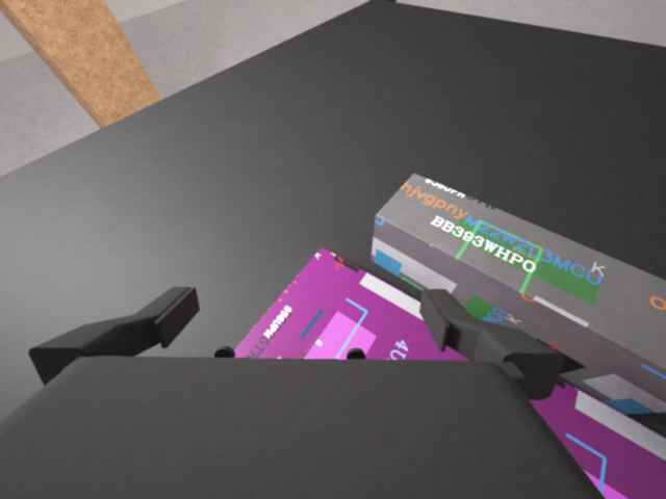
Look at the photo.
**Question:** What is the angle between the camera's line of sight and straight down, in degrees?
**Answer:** 34

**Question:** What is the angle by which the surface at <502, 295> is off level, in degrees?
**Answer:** 90

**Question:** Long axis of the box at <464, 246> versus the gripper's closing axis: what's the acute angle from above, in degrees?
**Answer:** 38

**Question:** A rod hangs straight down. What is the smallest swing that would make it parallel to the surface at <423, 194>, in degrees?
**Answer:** 90

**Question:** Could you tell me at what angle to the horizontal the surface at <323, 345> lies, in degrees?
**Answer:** 0

